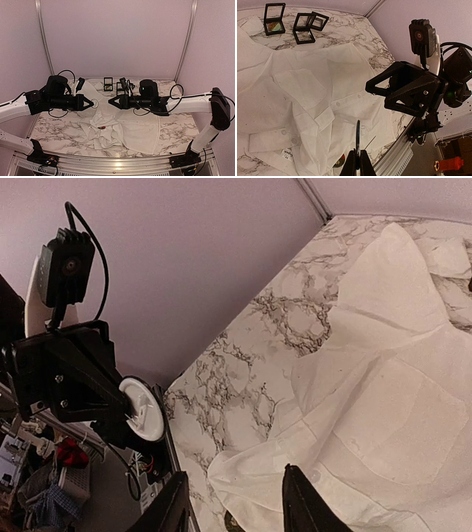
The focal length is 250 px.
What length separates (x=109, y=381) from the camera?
154mm

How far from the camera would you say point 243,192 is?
22.97 inches

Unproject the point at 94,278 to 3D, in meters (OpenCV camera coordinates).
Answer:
(-0.326, -0.179, 0.537)

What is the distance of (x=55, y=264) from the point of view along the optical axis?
0.135 metres

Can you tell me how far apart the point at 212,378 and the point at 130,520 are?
36.6 cm

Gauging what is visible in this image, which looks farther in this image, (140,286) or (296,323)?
(140,286)

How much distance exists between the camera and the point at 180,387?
614 millimetres

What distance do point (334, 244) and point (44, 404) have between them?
2.024ft

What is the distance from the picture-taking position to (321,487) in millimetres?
195

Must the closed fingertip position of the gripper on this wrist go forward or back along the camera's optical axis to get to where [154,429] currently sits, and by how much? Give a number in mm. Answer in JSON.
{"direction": "forward", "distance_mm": 49}

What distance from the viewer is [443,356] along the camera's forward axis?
21.3 centimetres

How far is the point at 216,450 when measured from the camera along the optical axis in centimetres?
40.7

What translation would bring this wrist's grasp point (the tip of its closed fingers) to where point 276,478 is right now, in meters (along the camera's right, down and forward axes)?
(0.039, 0.058, 0.109)

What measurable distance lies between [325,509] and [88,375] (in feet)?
0.504

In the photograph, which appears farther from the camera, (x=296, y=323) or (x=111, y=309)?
(x=111, y=309)

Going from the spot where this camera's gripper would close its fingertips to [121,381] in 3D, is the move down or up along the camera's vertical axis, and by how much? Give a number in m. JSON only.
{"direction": "up", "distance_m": 0.034}

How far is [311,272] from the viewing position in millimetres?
531

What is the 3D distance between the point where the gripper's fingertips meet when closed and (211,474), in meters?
0.149

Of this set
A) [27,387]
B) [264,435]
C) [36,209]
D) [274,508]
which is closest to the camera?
[27,387]

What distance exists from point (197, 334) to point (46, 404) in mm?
535

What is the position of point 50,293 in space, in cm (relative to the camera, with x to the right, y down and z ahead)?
(-12.6, -4.2, 14.4)

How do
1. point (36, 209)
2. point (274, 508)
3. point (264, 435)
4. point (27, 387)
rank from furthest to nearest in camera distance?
point (36, 209) → point (264, 435) → point (274, 508) → point (27, 387)

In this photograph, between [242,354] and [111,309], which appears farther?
[111,309]

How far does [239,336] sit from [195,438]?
0.244 m

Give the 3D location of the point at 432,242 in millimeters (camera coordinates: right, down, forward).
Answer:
(364, -200, 325)

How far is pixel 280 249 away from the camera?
683 mm

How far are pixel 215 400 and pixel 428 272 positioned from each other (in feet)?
1.434
